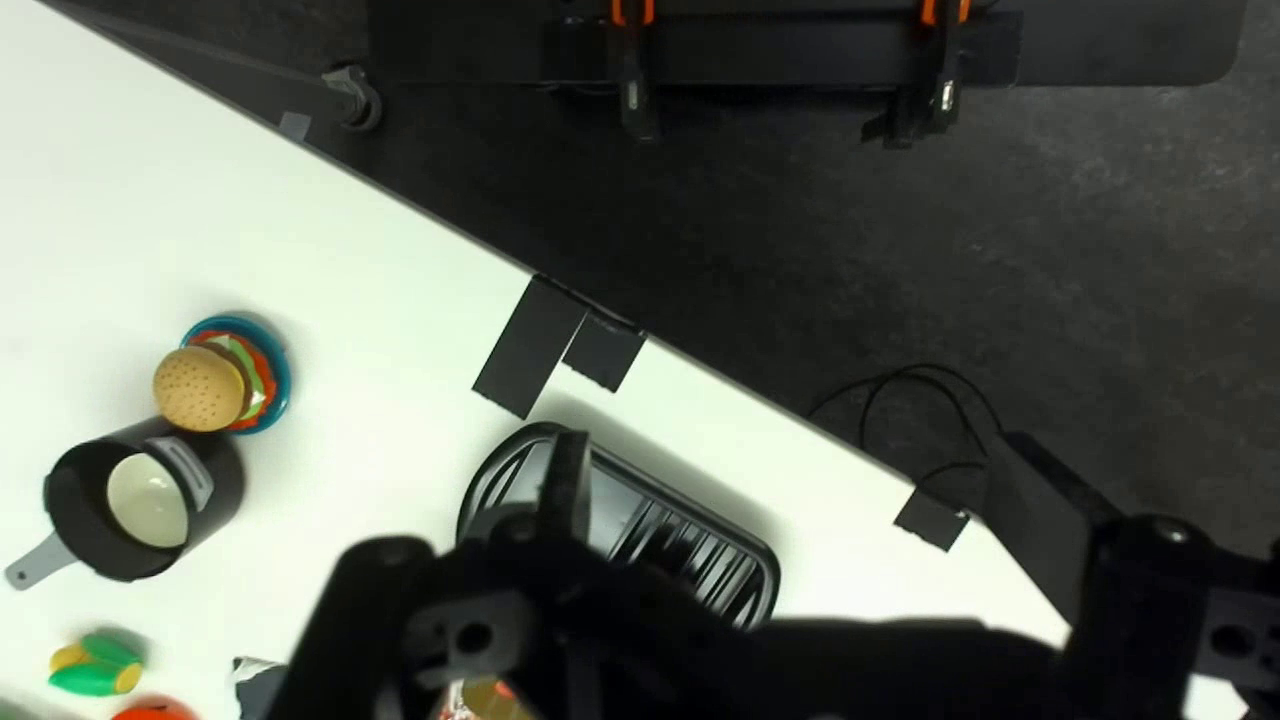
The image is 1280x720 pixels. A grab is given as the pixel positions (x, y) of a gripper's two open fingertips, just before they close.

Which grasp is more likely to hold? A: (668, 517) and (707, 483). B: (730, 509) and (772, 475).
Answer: A

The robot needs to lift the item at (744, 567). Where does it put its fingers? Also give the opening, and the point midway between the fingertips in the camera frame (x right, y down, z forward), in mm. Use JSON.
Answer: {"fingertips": [[681, 530], [729, 494]], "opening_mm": 49, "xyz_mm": [48, 120, 584]}

